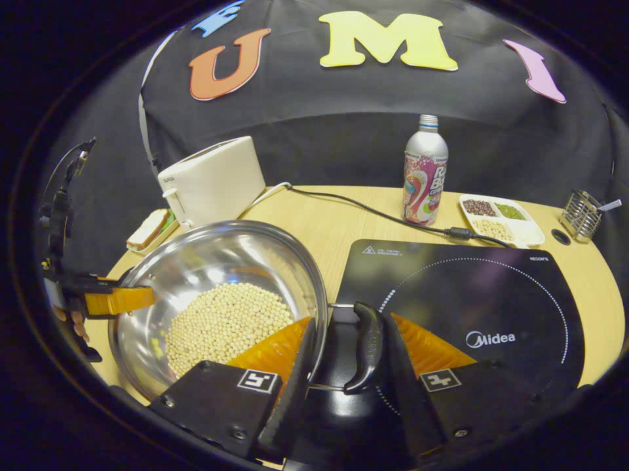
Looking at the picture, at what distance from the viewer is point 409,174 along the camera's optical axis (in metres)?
0.294

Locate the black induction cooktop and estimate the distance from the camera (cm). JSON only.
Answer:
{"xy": [470, 294], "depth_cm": 14.9}

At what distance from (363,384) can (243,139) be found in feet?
1.736

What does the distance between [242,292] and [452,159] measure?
1.961 feet

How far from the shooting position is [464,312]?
0.449ft

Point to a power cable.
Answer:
(372, 212)

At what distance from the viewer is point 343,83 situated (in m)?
0.423

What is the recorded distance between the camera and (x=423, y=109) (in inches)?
15.69

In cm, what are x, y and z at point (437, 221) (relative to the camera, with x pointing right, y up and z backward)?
(21.6, 3.0, -33.0)

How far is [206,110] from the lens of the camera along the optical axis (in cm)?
54.3

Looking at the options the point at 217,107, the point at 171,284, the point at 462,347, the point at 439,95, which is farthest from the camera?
the point at 217,107

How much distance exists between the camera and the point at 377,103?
43.4 cm

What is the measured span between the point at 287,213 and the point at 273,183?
0.311 m

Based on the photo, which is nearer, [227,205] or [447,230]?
[447,230]

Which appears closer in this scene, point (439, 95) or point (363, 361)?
point (363, 361)

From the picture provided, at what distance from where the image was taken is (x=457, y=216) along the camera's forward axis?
1.079ft

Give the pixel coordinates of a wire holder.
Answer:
(582, 214)

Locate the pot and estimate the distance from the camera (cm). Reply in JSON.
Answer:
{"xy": [221, 261], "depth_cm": 26.2}

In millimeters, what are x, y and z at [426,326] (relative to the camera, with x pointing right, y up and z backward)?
(88, -84, -139)

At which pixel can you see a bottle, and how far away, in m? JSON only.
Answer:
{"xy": [422, 174], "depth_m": 0.271}

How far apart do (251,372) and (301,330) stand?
0.060m

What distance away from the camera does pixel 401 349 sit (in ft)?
0.294
